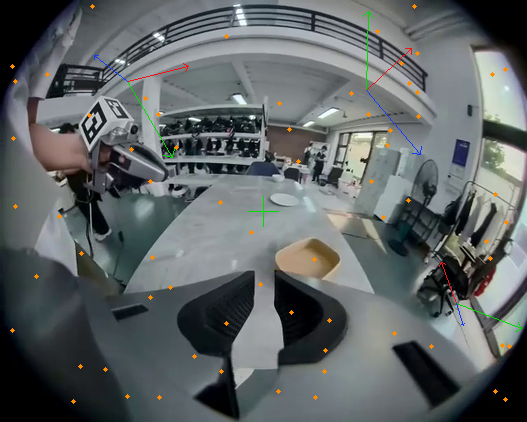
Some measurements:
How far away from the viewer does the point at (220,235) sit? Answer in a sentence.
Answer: It's about 0.40 m away.
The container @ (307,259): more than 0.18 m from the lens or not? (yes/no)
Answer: yes
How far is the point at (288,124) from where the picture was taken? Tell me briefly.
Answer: Roughly 4.78 m from the viewpoint.
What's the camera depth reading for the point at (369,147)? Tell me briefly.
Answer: Close to 3.14 m.
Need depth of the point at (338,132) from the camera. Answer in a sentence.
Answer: It's roughly 4.39 m from the lens.
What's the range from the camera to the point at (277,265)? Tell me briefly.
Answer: Approximately 0.27 m.
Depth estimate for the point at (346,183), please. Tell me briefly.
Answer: Depth: 3.92 m.
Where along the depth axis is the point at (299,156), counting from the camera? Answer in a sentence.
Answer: Its depth is about 5.37 m.
